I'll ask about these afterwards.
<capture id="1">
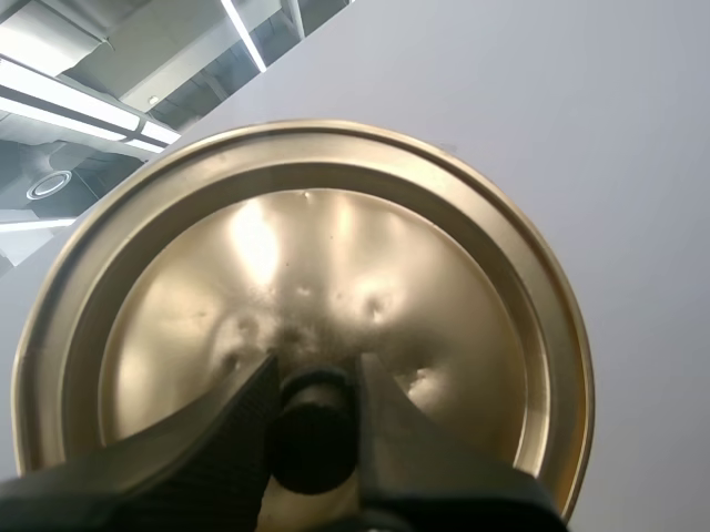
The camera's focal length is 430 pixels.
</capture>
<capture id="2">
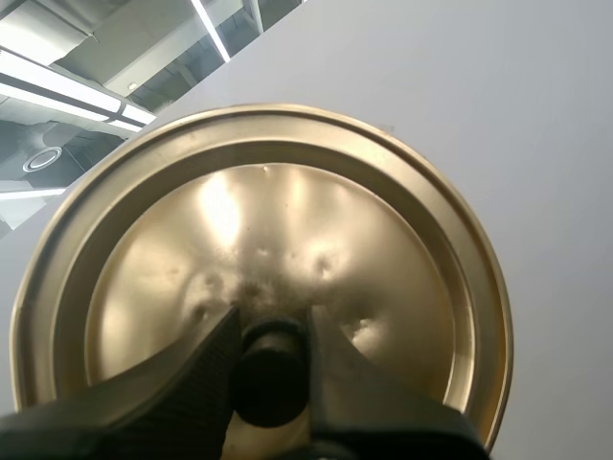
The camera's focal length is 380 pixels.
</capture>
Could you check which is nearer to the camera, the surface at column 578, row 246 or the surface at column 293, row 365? The surface at column 293, row 365
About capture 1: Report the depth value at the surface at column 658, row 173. 13.5 inches
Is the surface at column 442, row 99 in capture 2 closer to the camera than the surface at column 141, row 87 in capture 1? Yes
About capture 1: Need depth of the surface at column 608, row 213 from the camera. 13.5 inches
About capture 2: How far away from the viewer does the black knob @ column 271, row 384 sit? 4.4 inches
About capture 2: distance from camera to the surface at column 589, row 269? 14.4 inches
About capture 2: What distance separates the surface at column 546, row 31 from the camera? 13.5 inches
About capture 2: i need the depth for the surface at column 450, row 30 13.5 inches
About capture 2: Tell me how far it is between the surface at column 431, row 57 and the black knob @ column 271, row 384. 13.1 inches
